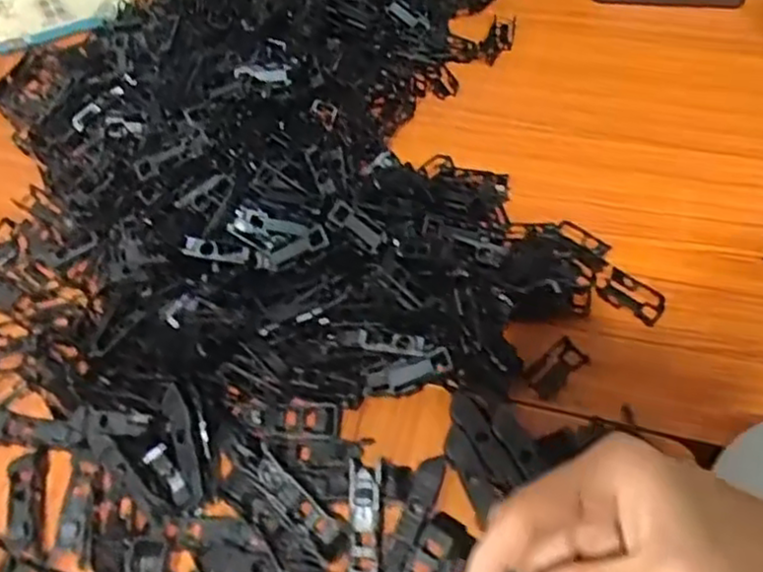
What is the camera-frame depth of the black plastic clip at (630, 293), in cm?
43.8
